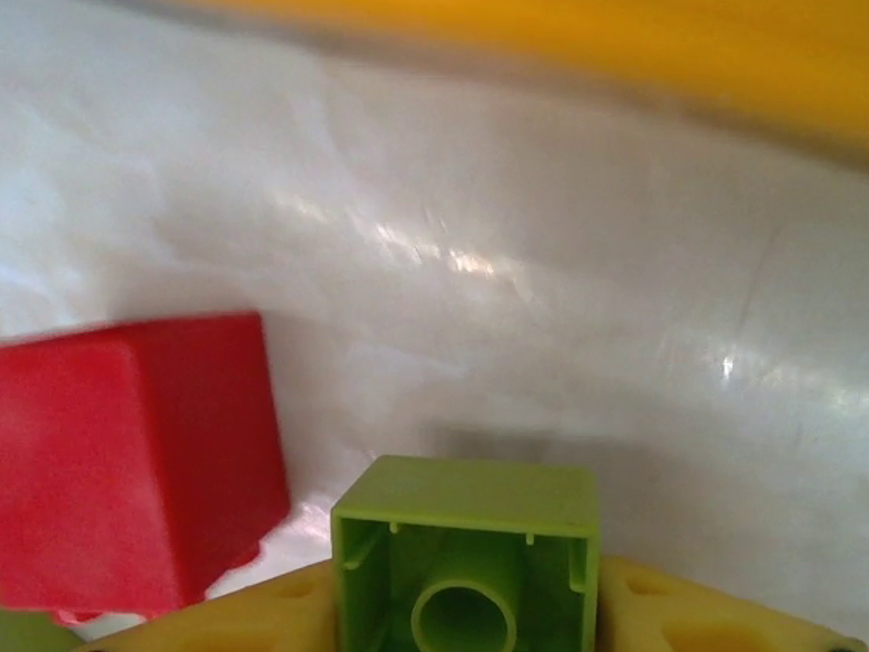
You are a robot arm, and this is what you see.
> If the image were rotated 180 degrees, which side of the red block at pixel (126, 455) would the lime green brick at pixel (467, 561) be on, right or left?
left
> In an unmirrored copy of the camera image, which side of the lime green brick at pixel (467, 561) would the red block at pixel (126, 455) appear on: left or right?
left
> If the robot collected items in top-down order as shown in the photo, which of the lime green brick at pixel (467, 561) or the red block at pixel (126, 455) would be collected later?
the lime green brick
